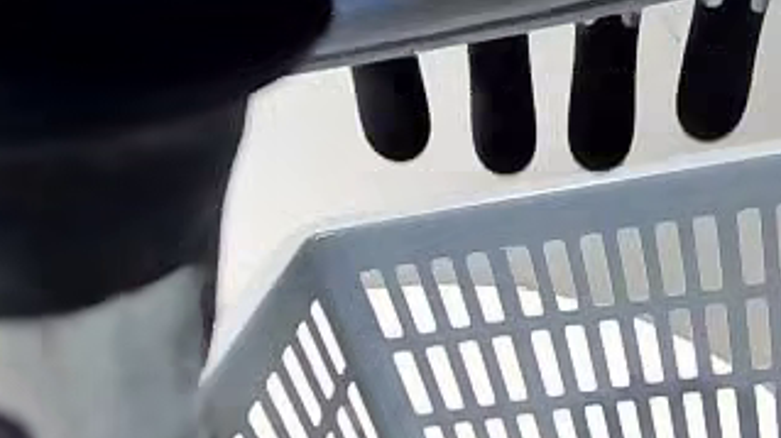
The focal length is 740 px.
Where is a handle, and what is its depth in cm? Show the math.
Pixel: (383, 123)
Opposite edges: (361, 117), (426, 104)
Span in pixels = sqrt((426 - 361)^2 + (117 - 104)^2) = 66 px
Physical span ≈ 1.3 cm
Distance from the camera = focal length * physical span / span in pixels = 740 * 1.3 / 66 = 14.6 cm
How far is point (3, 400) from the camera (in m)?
0.07
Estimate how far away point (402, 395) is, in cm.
31.8
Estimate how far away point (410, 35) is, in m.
0.08
